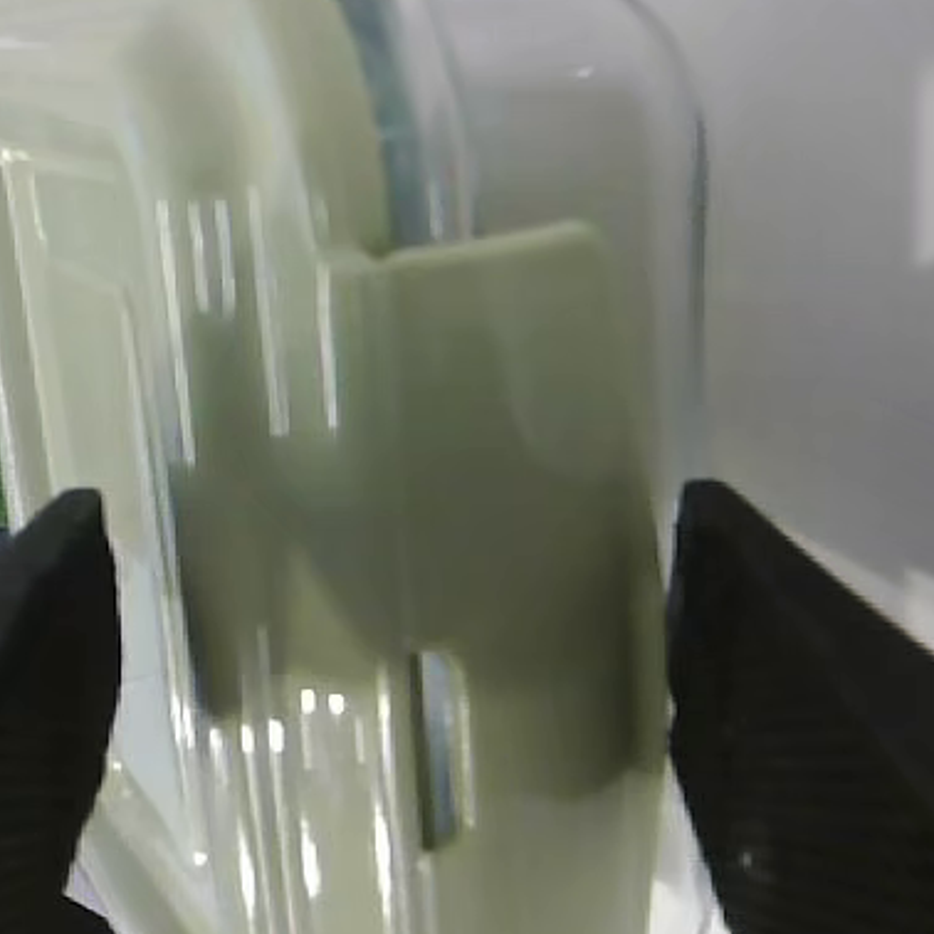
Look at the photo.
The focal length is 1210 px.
Prompt: Where does the snap clip at (515, 510) sit, left or right, with respect to the gripper?
Response: Right

Prompt: Camera-to-snap clip at (515, 510) range? No need to be exact.
Response: ~4 in

